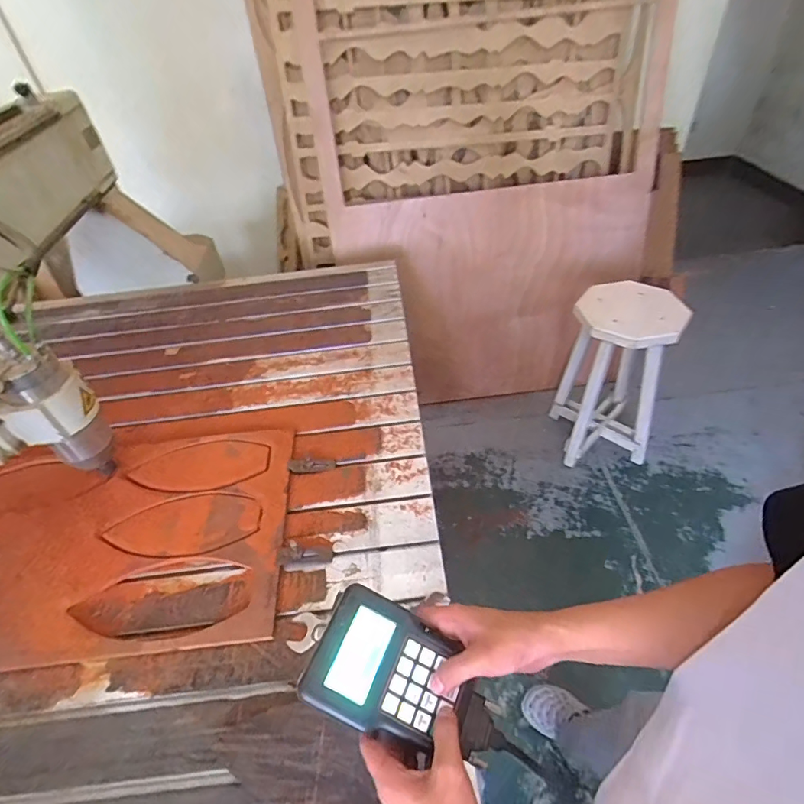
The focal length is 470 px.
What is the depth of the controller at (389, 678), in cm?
44.1
